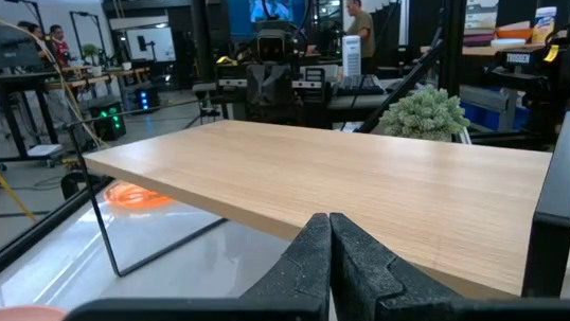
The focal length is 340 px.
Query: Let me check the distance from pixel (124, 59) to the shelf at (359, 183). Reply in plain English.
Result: distance from pixel (124, 59) to the shelf at (359, 183) is roughly 184.2 in
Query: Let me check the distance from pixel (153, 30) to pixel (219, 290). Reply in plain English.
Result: distance from pixel (153, 30) to pixel (219, 290) is roughly 180.6 in
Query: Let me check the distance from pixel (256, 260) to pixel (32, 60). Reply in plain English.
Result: distance from pixel (256, 260) to pixel (32, 60) is roughly 165.3 in
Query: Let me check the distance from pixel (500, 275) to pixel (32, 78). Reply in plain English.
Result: distance from pixel (500, 275) to pixel (32, 78) is roughly 169.9 in
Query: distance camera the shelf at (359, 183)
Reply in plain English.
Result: The distance from the camera to the shelf at (359, 183) is 9.1 in.
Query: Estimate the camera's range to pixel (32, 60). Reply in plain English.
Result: Pixel (32, 60) is at a depth of 141.0 in.
